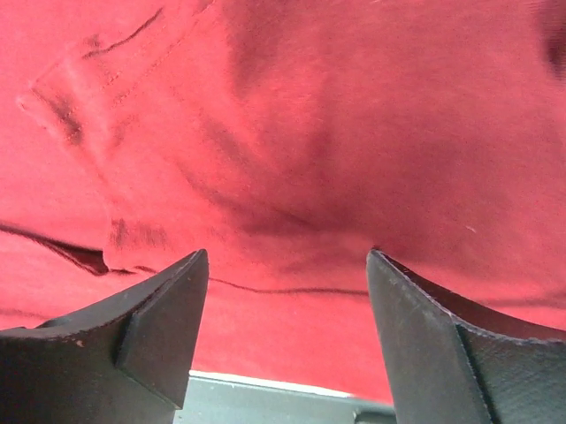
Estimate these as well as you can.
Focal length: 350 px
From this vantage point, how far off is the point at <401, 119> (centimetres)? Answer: About 12.6 centimetres.
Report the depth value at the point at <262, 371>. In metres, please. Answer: About 0.245 metres.
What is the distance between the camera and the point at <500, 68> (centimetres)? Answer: About 11.0 centimetres.
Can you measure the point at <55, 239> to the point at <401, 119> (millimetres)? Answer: About 210 millimetres.
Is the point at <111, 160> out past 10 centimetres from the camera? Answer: Yes.
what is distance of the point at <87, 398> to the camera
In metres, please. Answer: About 0.064 metres.
